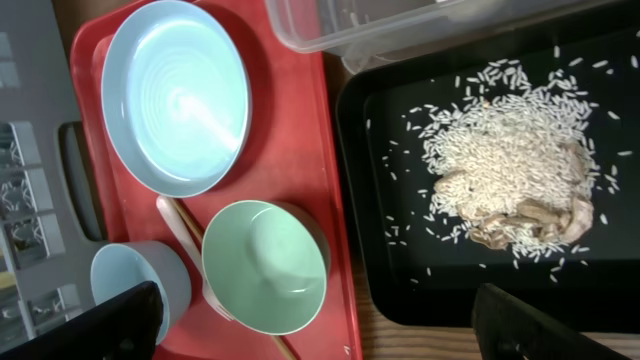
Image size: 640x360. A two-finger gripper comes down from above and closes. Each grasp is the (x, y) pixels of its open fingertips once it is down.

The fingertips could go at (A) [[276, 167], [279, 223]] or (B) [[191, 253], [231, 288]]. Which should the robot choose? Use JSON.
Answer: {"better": "A", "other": "finger_hits_object"}

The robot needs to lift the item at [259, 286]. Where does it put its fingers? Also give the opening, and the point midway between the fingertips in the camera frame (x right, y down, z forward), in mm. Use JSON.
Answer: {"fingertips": [[289, 279], [294, 338]], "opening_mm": 60, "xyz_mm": [-23, 121, 300]}

